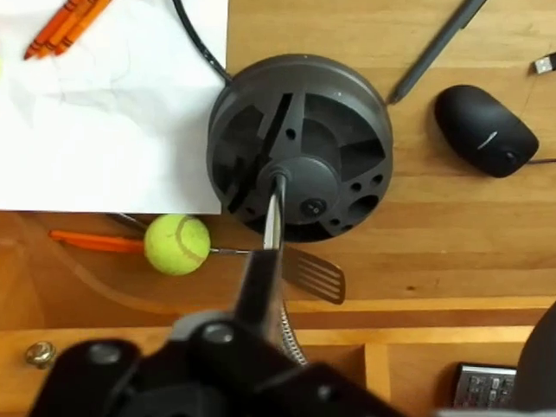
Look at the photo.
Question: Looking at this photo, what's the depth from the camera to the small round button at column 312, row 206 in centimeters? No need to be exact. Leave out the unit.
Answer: 53

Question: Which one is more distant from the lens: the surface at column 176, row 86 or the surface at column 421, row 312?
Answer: surface at column 421, row 312

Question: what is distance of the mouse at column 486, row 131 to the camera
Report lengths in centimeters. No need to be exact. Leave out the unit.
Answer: 55

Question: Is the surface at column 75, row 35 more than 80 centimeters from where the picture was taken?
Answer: No.

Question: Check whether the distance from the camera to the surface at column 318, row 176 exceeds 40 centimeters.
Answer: Yes.

